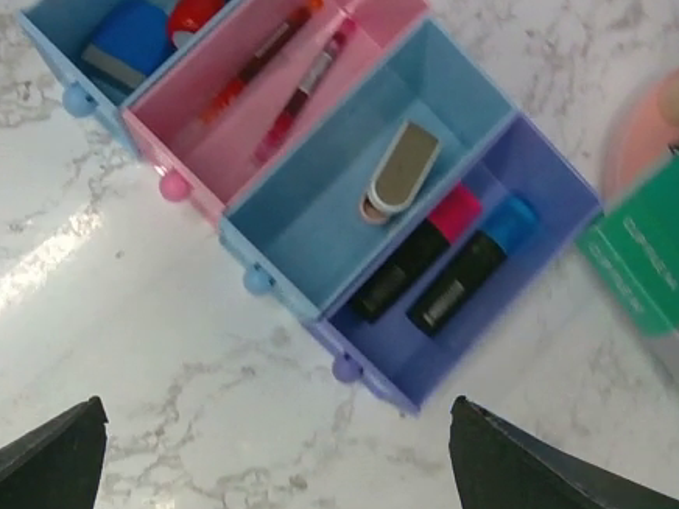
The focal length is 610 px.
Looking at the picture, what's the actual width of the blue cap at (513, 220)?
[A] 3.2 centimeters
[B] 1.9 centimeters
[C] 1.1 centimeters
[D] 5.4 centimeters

A

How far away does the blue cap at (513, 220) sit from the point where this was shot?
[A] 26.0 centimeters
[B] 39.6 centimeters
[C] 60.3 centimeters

B

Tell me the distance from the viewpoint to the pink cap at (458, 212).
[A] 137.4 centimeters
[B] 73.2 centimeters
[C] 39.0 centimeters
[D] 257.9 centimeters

C

